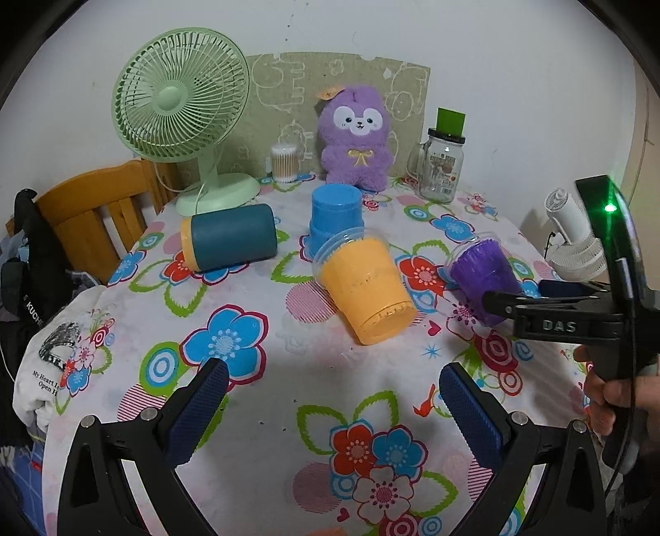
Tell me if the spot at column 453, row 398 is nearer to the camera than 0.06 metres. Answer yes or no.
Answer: No
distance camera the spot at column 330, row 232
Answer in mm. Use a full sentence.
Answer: From the lens, the spot at column 330, row 232 is about 255 millimetres away.
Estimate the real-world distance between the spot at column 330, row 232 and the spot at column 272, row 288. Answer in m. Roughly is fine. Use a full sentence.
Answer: The straight-line distance between the spot at column 330, row 232 and the spot at column 272, row 288 is 0.08 metres.
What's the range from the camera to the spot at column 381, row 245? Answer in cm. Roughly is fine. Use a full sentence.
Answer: Looking through the camera, the spot at column 381, row 245 is about 21 centimetres away.
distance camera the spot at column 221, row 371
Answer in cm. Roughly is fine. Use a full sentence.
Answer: Measured from the camera, the spot at column 221, row 371 is 10 centimetres away.
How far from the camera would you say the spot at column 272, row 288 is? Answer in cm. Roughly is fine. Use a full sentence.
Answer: From the lens, the spot at column 272, row 288 is about 26 centimetres away.
